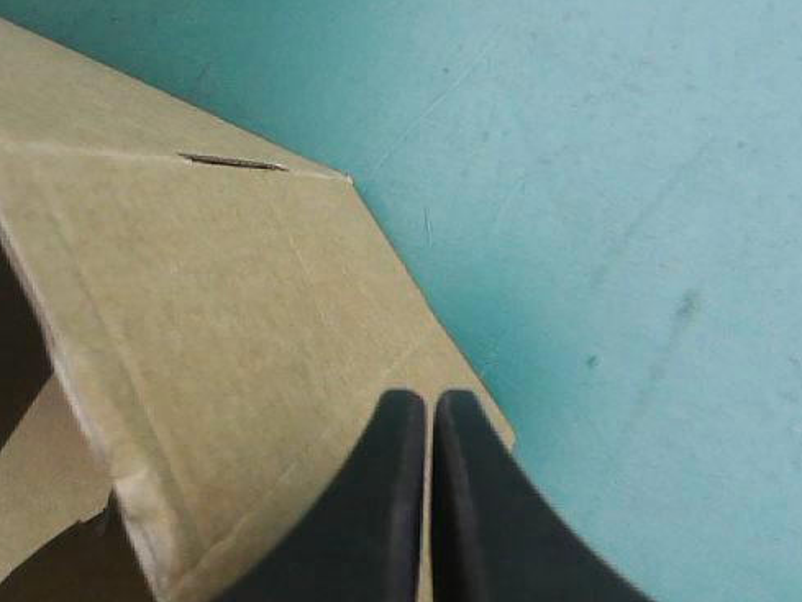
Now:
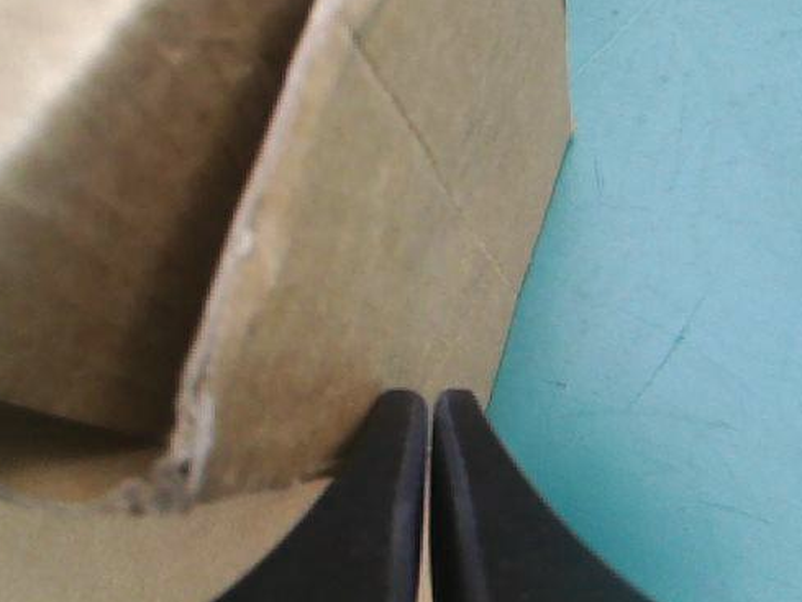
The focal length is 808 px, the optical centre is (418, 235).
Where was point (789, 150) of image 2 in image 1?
[584, 204]
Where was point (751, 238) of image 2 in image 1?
[549, 280]
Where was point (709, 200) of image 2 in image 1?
[517, 247]
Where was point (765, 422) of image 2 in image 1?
[548, 431]
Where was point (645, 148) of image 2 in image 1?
[467, 199]
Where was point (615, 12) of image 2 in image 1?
[447, 69]
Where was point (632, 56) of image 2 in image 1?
[459, 113]
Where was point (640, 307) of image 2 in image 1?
[457, 338]
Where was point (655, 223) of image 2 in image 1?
[472, 266]
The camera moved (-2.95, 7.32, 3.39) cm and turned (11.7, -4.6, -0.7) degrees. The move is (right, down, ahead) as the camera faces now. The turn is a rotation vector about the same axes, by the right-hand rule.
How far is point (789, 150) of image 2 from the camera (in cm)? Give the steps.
Match in image 1: (584, 204)
Lens distortion: small
Without the rotation = (584, 204) rotated by (-11.7, 4.6, 0.7) degrees = (655, 374)
Parallax in y = 374 − 150 = 224 px
Pixels from centre = 374 − 235 = 139 px
Depth = (focal length × move down − pixels from centre × move ahead) ÷ parallax = (808 × 7.32 − 139 × 3.39) ÷ 224 = (5914.56 − 471.21) ÷ 224 = 5443.35 ÷ 224 = 24.3 cm
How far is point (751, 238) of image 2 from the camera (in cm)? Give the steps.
Match in image 1: (549, 280)
Lens distortion: small
Without the rotation = (549, 280) rotated by (-11.7, 4.6, 0.7) degrees = (621, 454)
Parallax in y = 454 − 238 = 216 px
Pixels from centre = 454 − 235 = 219 px
Depth = (focal length × move down − pixels from centre × move ahead) ÷ parallax = (808 × 7.32 − 219 × 3.39) ÷ 216 = (5914.56 − 742.41) ÷ 216 = 5172.15 ÷ 216 = 23.9 cm
